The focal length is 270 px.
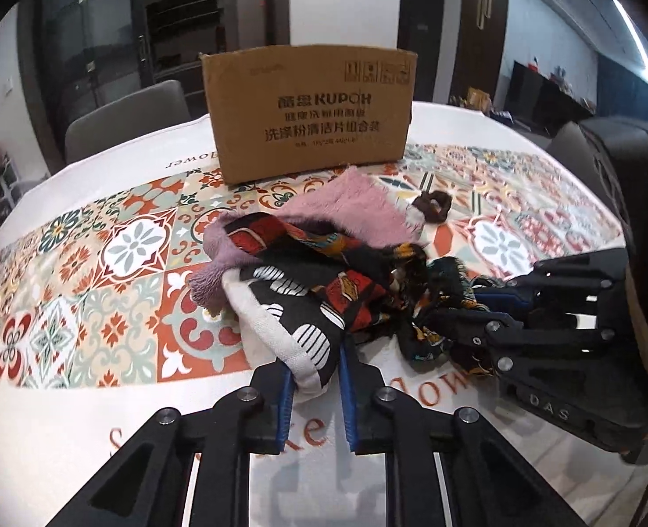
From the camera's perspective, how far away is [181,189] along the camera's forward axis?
0.960ft

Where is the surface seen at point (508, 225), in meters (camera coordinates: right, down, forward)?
(0.216, -0.047, 0.261)

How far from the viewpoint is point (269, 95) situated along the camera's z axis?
0.221m

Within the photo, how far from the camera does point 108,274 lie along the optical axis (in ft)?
0.653

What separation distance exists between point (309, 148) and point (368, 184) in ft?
0.330

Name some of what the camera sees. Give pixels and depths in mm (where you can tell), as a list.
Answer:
- desk [56, 416]
- patterned scarf [320, 284]: 114 mm

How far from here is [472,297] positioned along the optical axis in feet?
0.460

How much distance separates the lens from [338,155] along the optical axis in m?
0.299

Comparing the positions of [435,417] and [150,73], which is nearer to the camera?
[435,417]

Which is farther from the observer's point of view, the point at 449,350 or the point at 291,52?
the point at 291,52

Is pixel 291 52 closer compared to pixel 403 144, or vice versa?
pixel 291 52

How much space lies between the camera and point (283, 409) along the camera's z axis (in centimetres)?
7.3

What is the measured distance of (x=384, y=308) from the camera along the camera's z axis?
0.146m

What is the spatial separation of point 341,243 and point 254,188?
0.199m

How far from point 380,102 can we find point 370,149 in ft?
0.206

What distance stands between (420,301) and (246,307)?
0.349 ft

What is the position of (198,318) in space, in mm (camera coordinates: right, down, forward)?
(-89, 38, 175)

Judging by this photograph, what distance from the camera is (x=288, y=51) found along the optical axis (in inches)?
7.63
